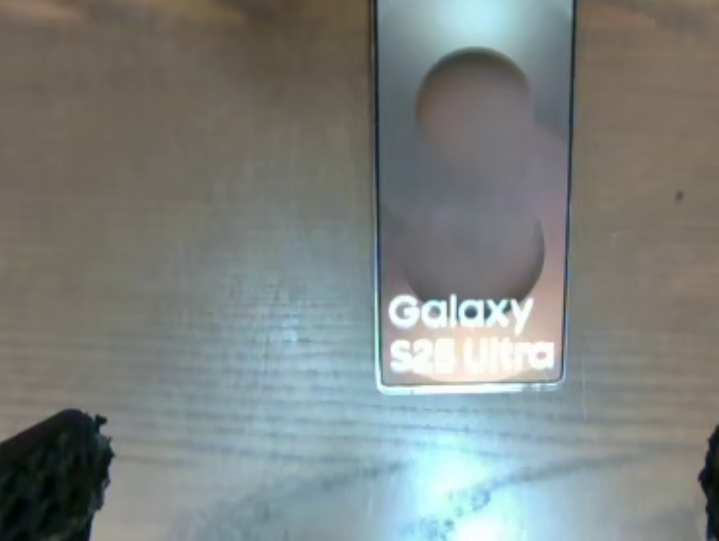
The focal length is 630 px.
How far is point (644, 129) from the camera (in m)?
0.26
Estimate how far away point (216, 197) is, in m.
0.25
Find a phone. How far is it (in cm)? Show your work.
Pixel: (473, 24)
Edge pixels: (376, 180), (570, 180)
Span in the image = 570 - 376 = 194 px
Actual span ≈ 7.5 cm
Distance from the camera = focal length · actual span / span in the image = 630 · 7.5 / 194 = 24.4 cm
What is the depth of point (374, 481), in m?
0.27
